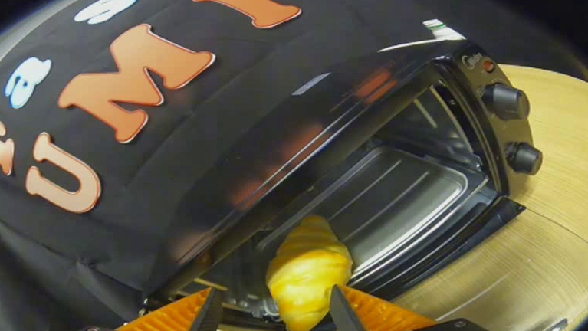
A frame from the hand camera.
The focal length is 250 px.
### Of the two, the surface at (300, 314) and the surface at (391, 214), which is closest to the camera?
The surface at (300, 314)

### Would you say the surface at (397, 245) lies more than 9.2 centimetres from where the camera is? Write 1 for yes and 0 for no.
1

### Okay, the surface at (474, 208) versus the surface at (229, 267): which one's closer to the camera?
The surface at (474, 208)

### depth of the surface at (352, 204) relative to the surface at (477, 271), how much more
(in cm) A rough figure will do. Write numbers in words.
Eleven centimetres

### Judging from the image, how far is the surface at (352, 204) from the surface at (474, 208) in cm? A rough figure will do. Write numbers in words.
Fourteen centimetres

